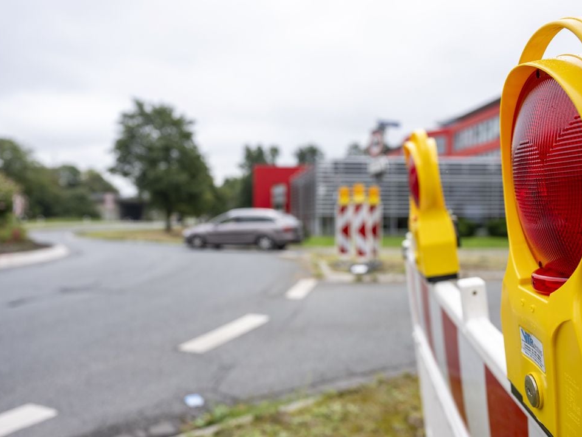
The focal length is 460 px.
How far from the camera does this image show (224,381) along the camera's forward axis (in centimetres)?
365

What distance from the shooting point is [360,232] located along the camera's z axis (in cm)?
894

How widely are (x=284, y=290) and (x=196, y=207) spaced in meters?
24.5

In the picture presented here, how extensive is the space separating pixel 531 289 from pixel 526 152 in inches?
8.7

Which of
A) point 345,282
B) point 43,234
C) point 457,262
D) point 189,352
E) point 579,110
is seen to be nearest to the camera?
point 579,110

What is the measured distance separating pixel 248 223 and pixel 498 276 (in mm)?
15379

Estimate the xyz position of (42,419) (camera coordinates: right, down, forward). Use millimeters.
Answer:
(-1603, 1300, 3014)

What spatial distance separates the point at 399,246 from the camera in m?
13.8

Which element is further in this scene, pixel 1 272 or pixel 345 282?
pixel 1 272

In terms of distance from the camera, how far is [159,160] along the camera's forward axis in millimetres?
29399

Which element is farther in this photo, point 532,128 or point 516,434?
point 516,434

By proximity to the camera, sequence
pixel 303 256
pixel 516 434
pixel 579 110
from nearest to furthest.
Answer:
pixel 579 110, pixel 516 434, pixel 303 256

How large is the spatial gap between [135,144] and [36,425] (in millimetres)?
28490

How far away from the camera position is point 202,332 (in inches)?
201

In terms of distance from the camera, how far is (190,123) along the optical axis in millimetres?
31308

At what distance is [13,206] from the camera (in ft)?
58.0

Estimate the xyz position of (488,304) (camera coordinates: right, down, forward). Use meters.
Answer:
(0.50, 0.22, 1.14)

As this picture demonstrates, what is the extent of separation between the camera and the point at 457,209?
1856 millimetres

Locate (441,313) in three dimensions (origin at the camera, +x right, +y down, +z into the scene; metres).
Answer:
(0.48, 0.30, 1.44)

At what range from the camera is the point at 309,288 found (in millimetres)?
7614

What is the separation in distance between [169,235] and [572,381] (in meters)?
27.9

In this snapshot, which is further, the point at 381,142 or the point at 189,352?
the point at 381,142

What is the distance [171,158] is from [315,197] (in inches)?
490
